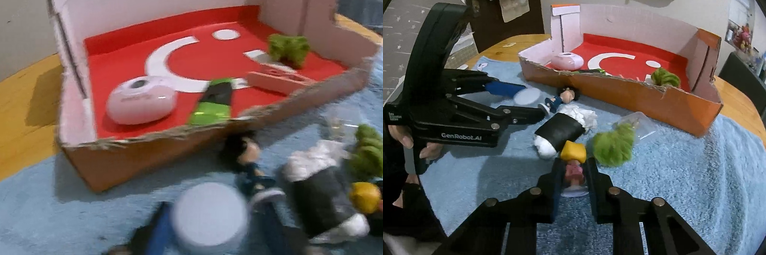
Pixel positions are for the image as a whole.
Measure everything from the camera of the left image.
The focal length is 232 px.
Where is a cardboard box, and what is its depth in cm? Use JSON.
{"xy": [147, 151], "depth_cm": 11.3}
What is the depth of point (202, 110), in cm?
15.2
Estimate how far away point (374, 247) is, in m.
0.108
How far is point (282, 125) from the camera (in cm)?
17.2
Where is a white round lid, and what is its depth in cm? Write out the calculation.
Position in the image: (210, 219)
Edge pixels: (170, 219), (249, 216)
Span in pixels = √((249 − 170)² + (219 − 216)²) = 79 px
Physical span ≈ 3.9 cm
Depth = focal length × physical span / span in pixels = 232 × 3.9 / 79 = 11.5 cm
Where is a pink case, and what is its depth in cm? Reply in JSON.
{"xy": [140, 101], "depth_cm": 14.6}
